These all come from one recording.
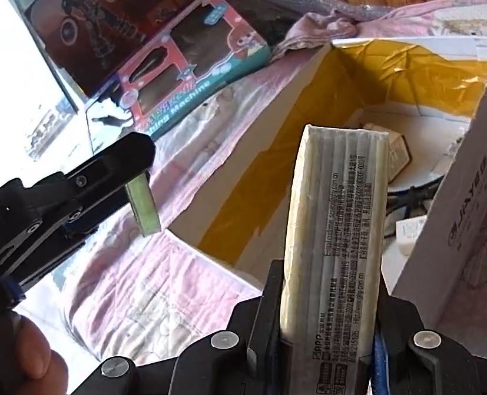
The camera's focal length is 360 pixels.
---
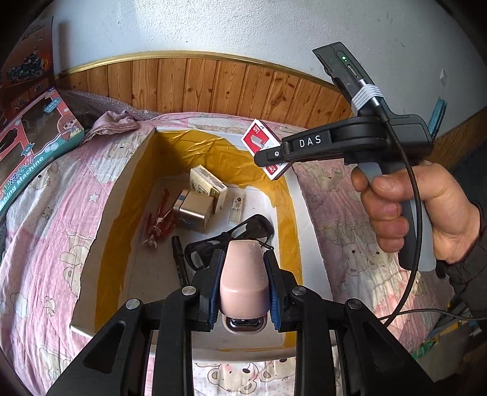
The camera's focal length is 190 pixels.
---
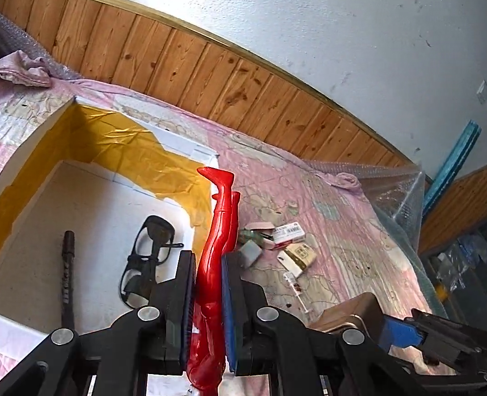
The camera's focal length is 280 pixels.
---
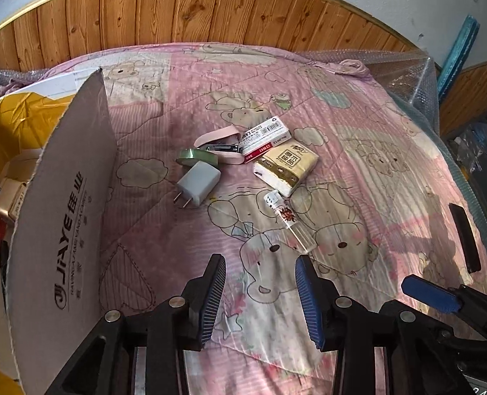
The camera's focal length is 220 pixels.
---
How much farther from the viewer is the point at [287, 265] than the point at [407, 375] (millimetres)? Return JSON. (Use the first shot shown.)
{"estimate_mm": 21}
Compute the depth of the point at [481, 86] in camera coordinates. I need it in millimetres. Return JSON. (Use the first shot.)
{"estimate_mm": 314}
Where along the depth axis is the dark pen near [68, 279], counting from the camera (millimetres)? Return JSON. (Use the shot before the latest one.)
{"estimate_mm": 253}
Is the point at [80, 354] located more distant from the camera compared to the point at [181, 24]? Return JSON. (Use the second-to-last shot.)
{"estimate": false}
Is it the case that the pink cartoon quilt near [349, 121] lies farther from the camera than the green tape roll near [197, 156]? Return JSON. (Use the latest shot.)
{"estimate": true}
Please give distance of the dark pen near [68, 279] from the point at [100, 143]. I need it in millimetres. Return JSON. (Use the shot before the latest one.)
{"estimate_mm": 205}
